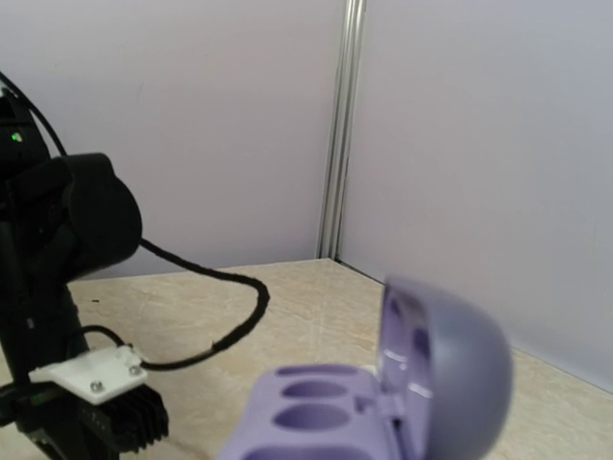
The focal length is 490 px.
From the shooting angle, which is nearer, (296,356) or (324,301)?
(296,356)

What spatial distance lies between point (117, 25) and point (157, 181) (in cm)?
26.5

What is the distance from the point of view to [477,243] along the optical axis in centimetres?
74.7

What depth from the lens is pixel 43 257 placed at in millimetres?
262

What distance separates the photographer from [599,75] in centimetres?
56.8

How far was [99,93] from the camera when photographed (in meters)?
0.72

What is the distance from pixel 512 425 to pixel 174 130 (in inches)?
26.25

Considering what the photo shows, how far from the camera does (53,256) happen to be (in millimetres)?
258

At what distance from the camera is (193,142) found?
2.730 feet

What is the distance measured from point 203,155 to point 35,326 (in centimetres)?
59.8

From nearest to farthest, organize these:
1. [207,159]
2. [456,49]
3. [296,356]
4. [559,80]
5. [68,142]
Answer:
[296,356] < [559,80] < [68,142] < [456,49] < [207,159]

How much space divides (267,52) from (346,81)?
0.18m

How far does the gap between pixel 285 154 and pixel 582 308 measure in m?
0.59

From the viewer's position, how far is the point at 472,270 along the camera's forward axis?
2.481 feet

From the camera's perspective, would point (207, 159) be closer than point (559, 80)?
No

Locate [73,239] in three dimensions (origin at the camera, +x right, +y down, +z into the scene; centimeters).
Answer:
(-12.3, 0.5, 24.9)

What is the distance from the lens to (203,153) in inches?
33.43

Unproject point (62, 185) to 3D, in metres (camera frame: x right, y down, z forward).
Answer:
(-0.134, -0.025, 0.258)

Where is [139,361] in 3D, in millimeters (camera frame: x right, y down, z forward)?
(-93, 76, 268)

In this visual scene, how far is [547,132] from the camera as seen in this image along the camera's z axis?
2.094ft

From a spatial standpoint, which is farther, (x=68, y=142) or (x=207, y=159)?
(x=207, y=159)

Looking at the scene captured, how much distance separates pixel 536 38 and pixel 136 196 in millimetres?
675

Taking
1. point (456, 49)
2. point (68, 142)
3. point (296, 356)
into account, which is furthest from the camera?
point (456, 49)
